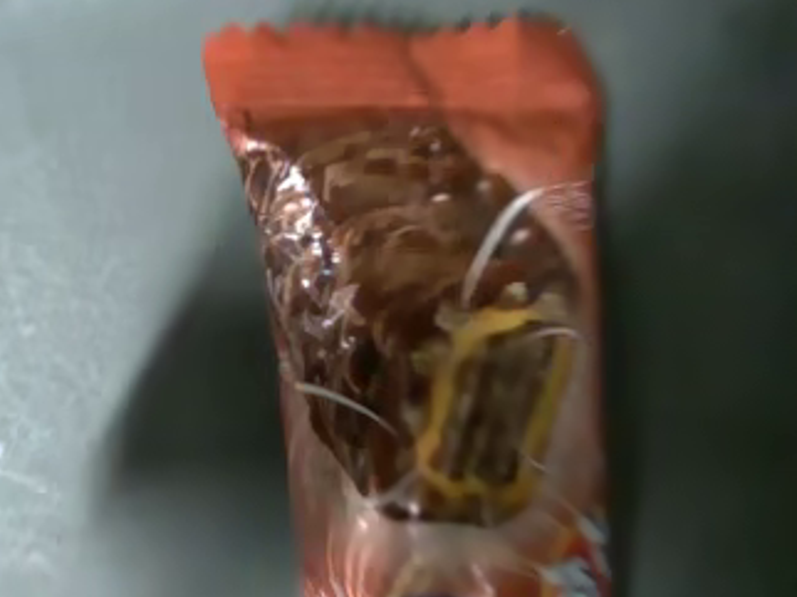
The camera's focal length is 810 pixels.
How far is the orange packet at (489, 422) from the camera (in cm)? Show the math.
Physical size ≈ 4.2 cm
Edges: (286, 428), (601, 419)
Size in the image = √((601 - 286)² + (428 - 419)²) = 315 px
Distance from the camera = focal length · physical size / size in the image = 810 · 4.2 / 315 = 10.8 cm
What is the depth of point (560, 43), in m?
0.106
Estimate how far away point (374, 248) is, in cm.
9.9
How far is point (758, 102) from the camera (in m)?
0.112
